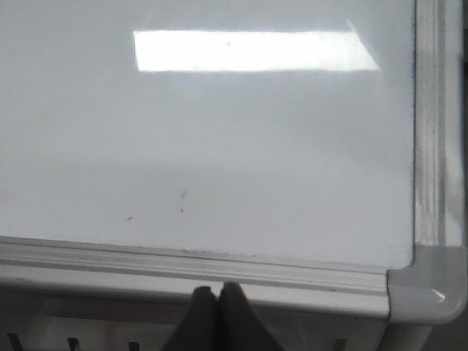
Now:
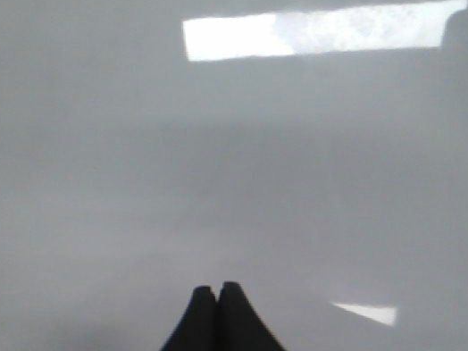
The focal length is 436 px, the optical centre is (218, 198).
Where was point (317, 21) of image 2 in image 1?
out of view
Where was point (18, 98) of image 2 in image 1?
out of view
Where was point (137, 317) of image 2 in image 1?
[74, 142]
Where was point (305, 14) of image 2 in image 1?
out of view
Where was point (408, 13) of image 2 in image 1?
out of view
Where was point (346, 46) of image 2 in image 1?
out of view
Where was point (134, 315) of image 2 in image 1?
[71, 141]
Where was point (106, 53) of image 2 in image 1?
out of view
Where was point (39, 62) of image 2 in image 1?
out of view
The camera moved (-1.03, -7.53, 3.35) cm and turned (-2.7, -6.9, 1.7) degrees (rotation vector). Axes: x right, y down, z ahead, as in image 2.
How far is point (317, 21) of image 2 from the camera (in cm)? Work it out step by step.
Match in image 1: out of view, so can't triangulate
Depth ~ 16.3 cm
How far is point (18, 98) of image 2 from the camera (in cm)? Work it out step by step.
Match in image 1: out of view, so can't triangulate
Depth ~ 17.6 cm
